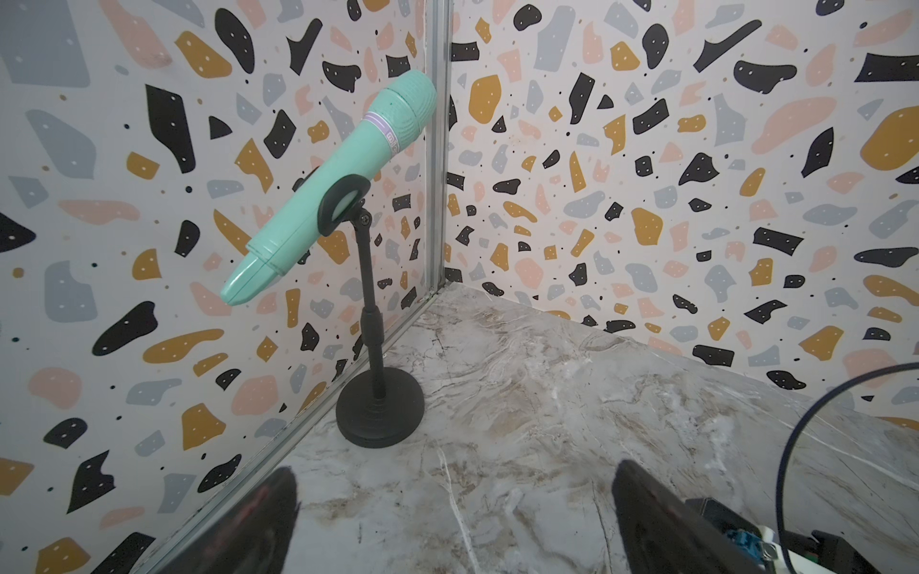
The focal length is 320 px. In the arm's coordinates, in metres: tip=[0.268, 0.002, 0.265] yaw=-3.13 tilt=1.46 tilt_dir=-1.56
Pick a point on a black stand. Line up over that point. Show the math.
Black stand: pixel (381, 399)
Spot straight below the gripper: below the image
Gap right in the image ≈ -0.077 m
Gap up in the image ≈ 0.227 m
Image right, in the arm's axes = (cos(yaw), sin(yaw)) = (cos(-3.13), sin(-3.13)) = (-1.000, -0.012)
Image up, in the arm's axes = (-sin(yaw), cos(yaw)) = (0.012, -1.000)
Move = gap right × image right + gap up × image up = -0.077 × (-1.000, -0.012) + 0.227 × (0.012, -1.000) = (0.080, -0.226) m
Goal = tip + move = (0.268, 0.002) + (0.080, -0.226) = (0.348, -0.224) m
Length of the move = √(0.080² + (-0.226)²) = 0.240 m
Already lined up (within 0.02 m)? 0.240 ≥ 0.02, so no
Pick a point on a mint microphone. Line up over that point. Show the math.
Mint microphone: pixel (387, 130)
Spot straight below the gripper: below the image
Gap right in the image ≈ -0.058 m
Gap up in the image ≈ 0.232 m
Image right, in the arm's axes = (cos(yaw), sin(yaw)) = (cos(-3.13), sin(-3.13)) = (-1.000, -0.012)
Image up, in the arm's axes = (-sin(yaw), cos(yaw)) = (0.012, -1.000)
Move = gap right × image right + gap up × image up = -0.058 × (-1.000, -0.012) + 0.232 × (0.012, -1.000) = (0.061, -0.231) m
Goal = tip + move = (0.268, 0.002) + (0.061, -0.231) = (0.329, -0.229) m
Length of the move = √(0.061² + (-0.231)²) = 0.239 m
Already lined up (within 0.02 m)? 0.239 ≥ 0.02, so no
